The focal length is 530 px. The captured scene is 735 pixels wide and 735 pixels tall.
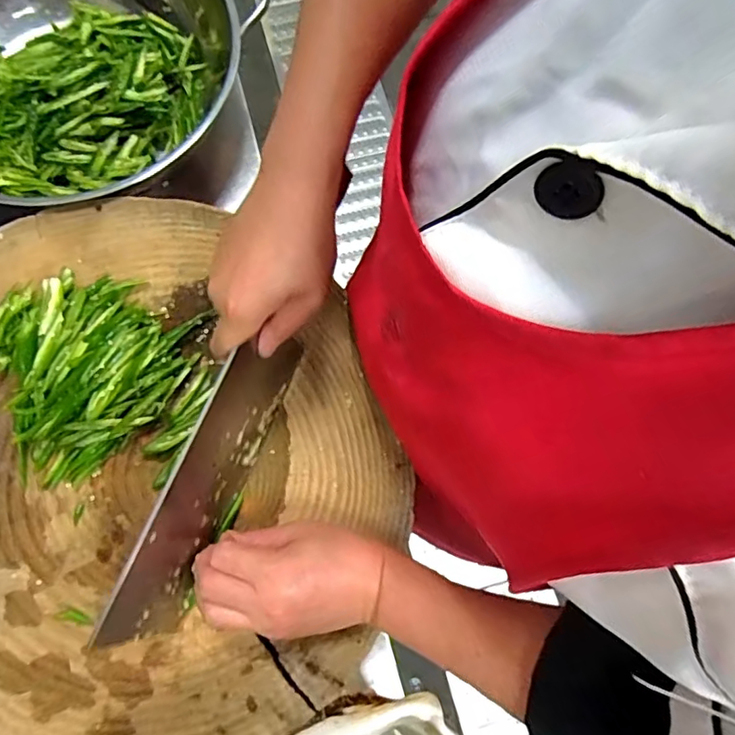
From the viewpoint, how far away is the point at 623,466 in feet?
0.55

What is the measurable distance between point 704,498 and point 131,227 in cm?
44.8

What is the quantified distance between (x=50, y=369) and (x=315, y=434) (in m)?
0.21

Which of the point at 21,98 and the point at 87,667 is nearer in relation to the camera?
the point at 87,667

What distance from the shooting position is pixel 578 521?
0.18 metres

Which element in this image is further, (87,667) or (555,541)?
(87,667)

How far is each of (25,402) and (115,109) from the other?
1.025 feet

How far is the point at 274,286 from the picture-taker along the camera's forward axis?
0.31m

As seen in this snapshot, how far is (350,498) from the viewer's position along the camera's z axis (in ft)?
1.39

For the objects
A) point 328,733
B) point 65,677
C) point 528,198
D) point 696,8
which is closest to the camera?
point 696,8

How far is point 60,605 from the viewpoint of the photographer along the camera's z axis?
14.98 inches

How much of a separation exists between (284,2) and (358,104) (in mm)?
1689

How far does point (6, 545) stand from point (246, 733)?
225 millimetres

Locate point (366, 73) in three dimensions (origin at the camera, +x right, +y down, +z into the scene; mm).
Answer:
(-2, -167, 296)

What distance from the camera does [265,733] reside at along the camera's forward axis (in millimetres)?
377

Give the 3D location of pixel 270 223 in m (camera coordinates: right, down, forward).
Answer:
(-0.058, -0.085, 0.304)

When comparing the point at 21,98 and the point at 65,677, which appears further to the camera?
the point at 21,98

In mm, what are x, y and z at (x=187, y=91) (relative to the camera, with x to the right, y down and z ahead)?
(-204, -311, 569)

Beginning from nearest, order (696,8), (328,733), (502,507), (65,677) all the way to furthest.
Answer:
(696,8), (502,507), (328,733), (65,677)

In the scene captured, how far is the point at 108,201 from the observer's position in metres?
0.45

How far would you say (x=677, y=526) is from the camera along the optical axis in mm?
156

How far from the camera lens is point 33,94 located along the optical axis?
49.5 centimetres

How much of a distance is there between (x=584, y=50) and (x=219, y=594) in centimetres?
34.3
